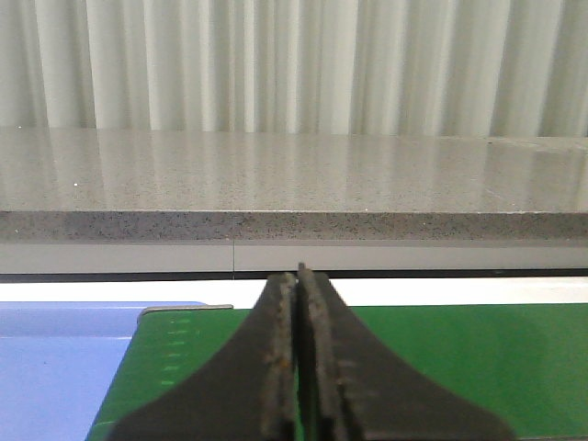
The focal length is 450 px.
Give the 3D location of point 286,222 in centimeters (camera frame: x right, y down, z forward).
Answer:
(-1.1, 2.9, 56.9)

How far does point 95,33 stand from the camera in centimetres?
98.6

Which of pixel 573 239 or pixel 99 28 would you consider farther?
pixel 99 28

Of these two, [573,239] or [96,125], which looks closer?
[573,239]

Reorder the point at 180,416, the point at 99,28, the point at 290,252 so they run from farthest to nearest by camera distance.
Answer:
the point at 99,28 → the point at 290,252 → the point at 180,416

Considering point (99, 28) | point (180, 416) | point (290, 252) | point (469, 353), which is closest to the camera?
point (180, 416)

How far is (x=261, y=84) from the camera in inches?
40.44

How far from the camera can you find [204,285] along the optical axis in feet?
1.871

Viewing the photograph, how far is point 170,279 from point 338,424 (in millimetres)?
561

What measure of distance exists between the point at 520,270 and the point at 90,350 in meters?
0.545

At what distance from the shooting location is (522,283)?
57.3cm

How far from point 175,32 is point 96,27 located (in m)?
0.168

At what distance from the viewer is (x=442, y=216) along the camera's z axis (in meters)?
0.583

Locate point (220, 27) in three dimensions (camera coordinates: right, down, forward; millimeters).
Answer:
(-164, -384, 1004)

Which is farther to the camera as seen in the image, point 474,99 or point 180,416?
point 474,99

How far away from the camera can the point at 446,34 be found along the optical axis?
0.990 meters

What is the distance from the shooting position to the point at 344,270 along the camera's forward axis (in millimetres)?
608

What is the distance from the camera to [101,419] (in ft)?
0.915

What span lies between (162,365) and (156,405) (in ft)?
0.938

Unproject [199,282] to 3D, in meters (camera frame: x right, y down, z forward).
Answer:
(-0.122, 0.106, 0.579)

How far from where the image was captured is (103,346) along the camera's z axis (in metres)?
0.441

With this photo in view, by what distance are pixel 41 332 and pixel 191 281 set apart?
0.175 meters

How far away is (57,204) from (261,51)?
60.1 centimetres
